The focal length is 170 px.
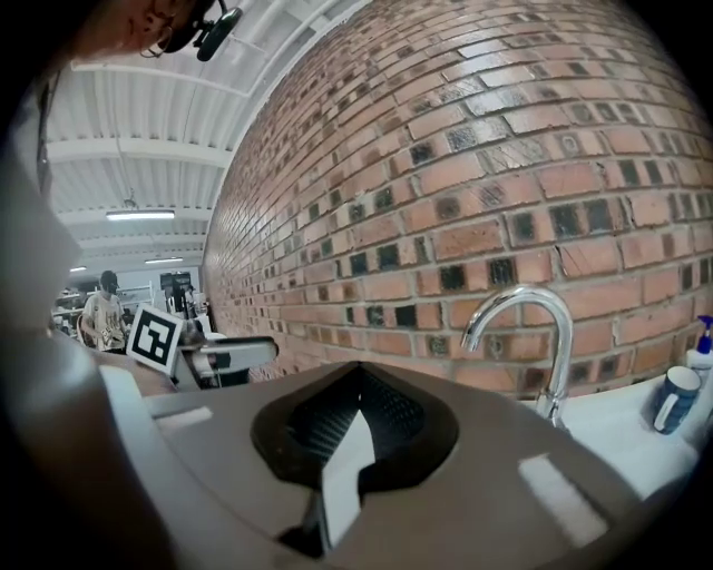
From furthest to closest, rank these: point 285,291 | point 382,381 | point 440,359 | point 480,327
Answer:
1. point 285,291
2. point 440,359
3. point 480,327
4. point 382,381

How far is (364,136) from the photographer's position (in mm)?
332

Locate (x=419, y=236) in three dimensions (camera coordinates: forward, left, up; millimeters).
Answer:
(292, -111, 82)

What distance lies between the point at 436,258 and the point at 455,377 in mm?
228

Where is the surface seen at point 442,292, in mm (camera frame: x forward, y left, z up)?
(276, -148, -19)

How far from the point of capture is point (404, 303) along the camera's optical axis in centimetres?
32.3

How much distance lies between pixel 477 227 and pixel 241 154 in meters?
1.730

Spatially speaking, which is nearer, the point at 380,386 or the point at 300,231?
the point at 380,386

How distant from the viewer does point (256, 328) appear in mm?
921

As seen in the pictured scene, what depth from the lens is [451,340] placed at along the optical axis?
27.0 cm

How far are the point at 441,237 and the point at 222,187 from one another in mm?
2484

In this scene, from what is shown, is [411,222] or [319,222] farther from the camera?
[319,222]

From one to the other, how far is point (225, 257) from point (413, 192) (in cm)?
177.9

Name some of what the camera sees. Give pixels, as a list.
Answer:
- small dark-blue container (674, 397)

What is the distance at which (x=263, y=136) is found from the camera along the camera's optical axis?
725 millimetres

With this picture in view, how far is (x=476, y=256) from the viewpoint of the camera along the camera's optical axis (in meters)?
0.236

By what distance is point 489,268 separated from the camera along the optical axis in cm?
22.5

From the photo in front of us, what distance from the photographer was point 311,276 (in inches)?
19.74
